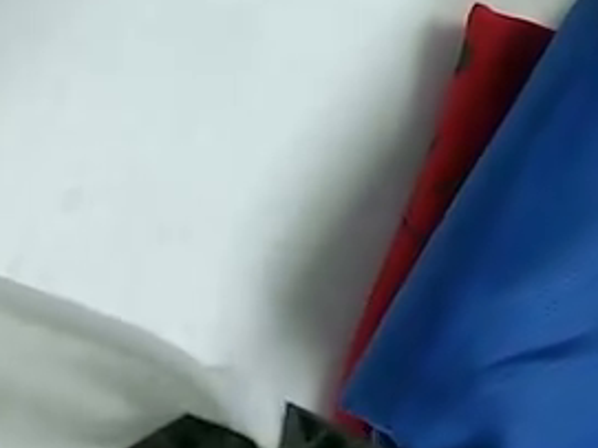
What's the camera depth reading for point (541, 20)?
(A) 6.1 inches
(B) 17.0 inches
(C) 10.2 inches
(C) 10.2 inches
From where this photo was taken, how far away is the red shirt at (486, 89)?
(A) 16.1 inches
(B) 9.4 inches
(C) 27.8 inches
(B) 9.4 inches
dist point (510, 285) to the red shirt at (486, 89)?
(A) 0.6 inches
(B) 2.4 inches
(C) 1.2 inches
(B) 2.4 inches
hey which is further back, point (510, 285) or point (268, 272)
(A) point (268, 272)
(B) point (510, 285)
(A) point (268, 272)
Guess how far point (279, 91) is from the lens.
(A) 17.0 inches
(B) 5.7 inches
(C) 29.2 inches
(D) 9.9 inches
(D) 9.9 inches
Is point (577, 272) more distant from the camera than 13 inches?
(A) Yes
(B) No
(B) No
For this image, determine the depth of point (517, 424).
(A) 19.4 inches
(B) 7.7 inches
(C) 30.8 inches
(D) 12.2 inches
(B) 7.7 inches
Please compute the straight-line distance between point (541, 20) and point (279, 91).
(A) 2.7 inches
(B) 10.6 inches
(C) 1.4 inches
(D) 5.4 inches
(A) 2.7 inches
